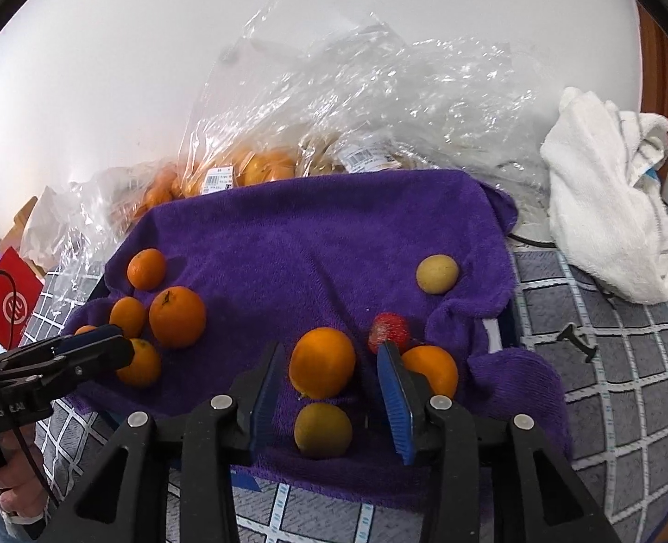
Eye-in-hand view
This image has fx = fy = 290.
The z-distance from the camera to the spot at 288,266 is 0.21m.
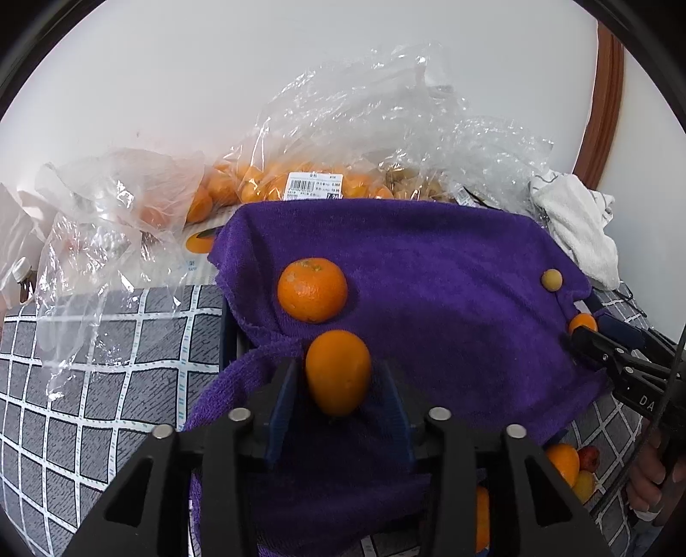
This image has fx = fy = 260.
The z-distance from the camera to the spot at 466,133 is 0.28m.
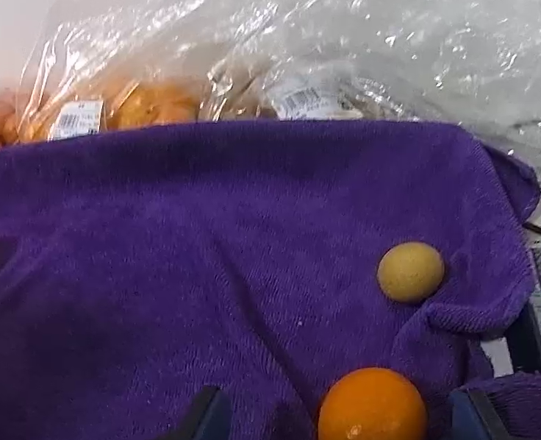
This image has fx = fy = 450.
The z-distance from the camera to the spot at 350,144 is 0.23m.
